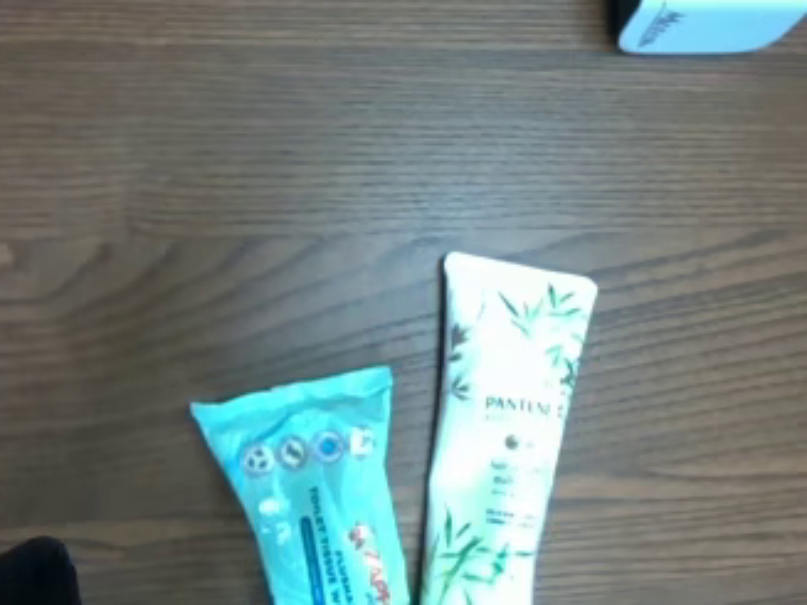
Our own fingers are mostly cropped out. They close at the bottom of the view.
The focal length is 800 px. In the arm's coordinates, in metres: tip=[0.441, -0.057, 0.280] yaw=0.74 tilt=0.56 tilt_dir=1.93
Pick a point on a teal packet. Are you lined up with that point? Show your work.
Teal packet: pixel (297, 435)
Where the gripper would land: (345, 411)
Offset right in the picture ≈ -0.021 m
Offset up in the picture ≈ -0.011 m
Picture right, in the arm's axes = (cos(yaw), sin(yaw)) = (cos(0.74), sin(0.74)) = (0.738, 0.674)
Picture up, in the arm's axes = (-sin(yaw), cos(yaw)) = (-0.674, 0.738)
Move = offset right × picture right + offset up × picture up = -0.021 × (0.738, 0.674) + (-0.011) × (-0.674, 0.738) = (-0.008, -0.022) m
Target = tip + move = (0.441, -0.057) + (-0.008, -0.022) = (0.433, -0.079) m
Length of the move = √((-0.008)² + (-0.022)²) = 0.023 m
Lined up (within 0.02 m)? 0.023 ≥ 0.02, so no
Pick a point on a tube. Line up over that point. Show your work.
Tube: pixel (517, 307)
Where the gripper would land: (345, 411)
Offset right in the picture ≈ 0.077 m
Offset up in the picture ≈ 0.047 m
Picture right, in the arm's axes = (cos(yaw), sin(yaw)) = (cos(0.74), sin(0.74)) = (0.738, 0.674)
Picture up, in the arm's axes = (-sin(yaw), cos(yaw)) = (-0.674, 0.738)
Move = offset right × picture right + offset up × picture up = 0.077 × (0.738, 0.674) + 0.047 × (-0.674, 0.738) = (0.025, 0.087) m
Target = tip + move = (0.441, -0.057) + (0.025, 0.087) = (0.466, 0.030) m
Length of the move = √(0.025² + 0.087²) = 0.091 m
Already lined up (within 0.02 m)? 0.091 ≥ 0.02, so no
